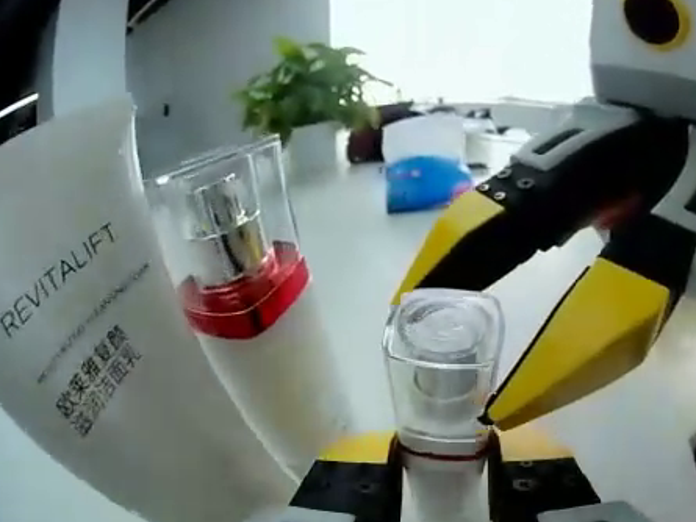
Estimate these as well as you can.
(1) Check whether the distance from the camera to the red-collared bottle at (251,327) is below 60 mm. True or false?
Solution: False
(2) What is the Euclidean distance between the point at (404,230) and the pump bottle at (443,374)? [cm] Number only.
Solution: 36.4
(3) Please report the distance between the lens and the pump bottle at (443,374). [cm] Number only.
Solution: 6.7
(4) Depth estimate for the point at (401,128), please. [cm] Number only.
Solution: 47.7
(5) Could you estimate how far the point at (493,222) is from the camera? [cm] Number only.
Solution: 9.4
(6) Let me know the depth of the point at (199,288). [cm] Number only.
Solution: 8.6
